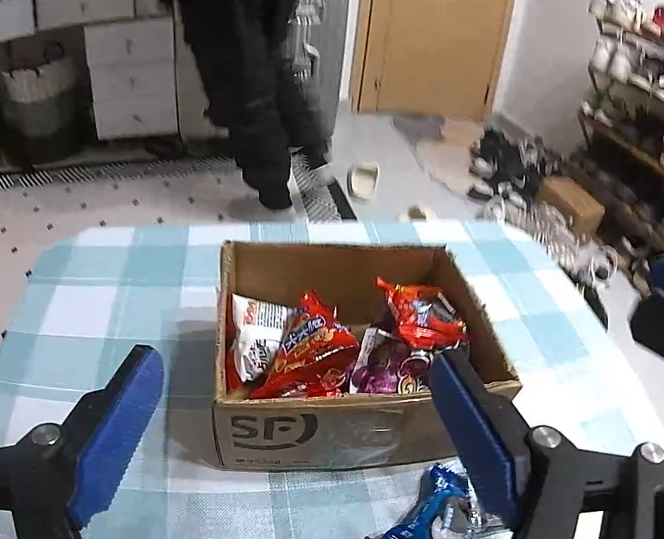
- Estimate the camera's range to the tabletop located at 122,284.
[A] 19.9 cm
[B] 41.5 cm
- B
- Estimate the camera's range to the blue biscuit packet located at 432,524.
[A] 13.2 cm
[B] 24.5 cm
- B
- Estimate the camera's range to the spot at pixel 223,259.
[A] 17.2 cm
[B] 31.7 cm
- B
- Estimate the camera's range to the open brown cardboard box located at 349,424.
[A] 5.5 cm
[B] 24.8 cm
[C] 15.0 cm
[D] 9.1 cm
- B
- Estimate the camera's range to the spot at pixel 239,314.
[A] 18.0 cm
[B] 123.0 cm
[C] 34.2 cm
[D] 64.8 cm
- C
